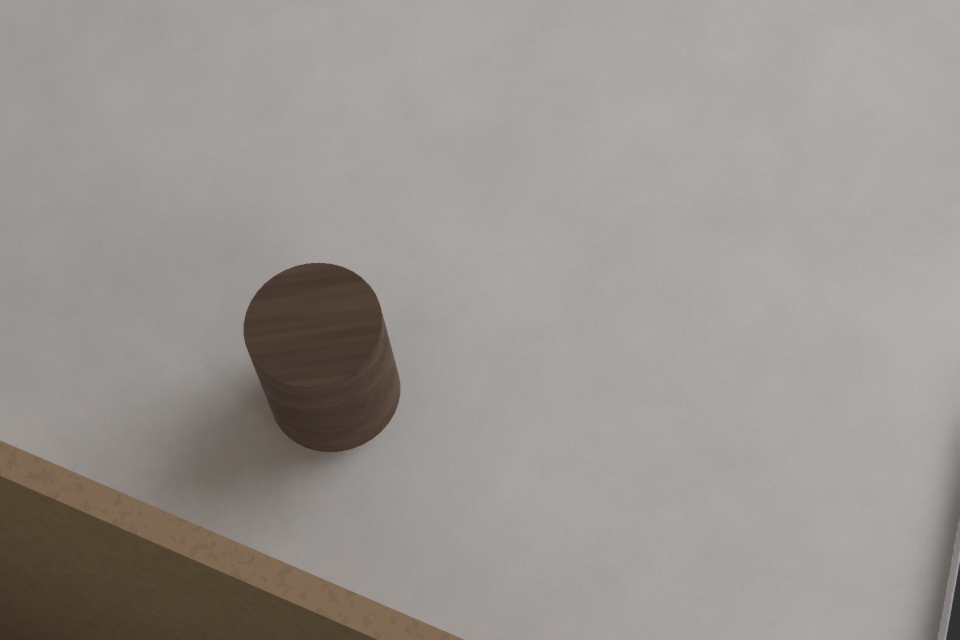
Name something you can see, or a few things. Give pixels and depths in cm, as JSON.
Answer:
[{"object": "cylinder", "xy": [323, 356], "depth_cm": 61.4}]

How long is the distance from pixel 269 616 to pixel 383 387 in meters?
0.18

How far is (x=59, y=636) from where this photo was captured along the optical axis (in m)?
0.58

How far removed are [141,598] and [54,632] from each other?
0.290 feet

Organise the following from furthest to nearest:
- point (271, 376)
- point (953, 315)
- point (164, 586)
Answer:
1. point (953, 315)
2. point (271, 376)
3. point (164, 586)

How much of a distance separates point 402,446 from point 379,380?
2.8 cm

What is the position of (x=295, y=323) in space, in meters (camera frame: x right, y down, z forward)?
(-0.052, 0.001, 0.620)

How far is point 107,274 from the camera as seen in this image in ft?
2.24

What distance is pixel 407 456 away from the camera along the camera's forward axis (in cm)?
64.6

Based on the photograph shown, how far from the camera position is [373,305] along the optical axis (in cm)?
62.0

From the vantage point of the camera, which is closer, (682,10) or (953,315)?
(953,315)

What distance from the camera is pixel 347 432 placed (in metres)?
0.64

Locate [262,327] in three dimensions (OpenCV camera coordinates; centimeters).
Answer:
(-6.1, 0.2, 62.0)

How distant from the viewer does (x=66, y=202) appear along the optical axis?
0.70 meters

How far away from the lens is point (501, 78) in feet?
2.31

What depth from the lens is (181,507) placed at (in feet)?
2.12

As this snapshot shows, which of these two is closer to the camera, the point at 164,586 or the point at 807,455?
the point at 164,586

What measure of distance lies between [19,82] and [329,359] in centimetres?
17.6
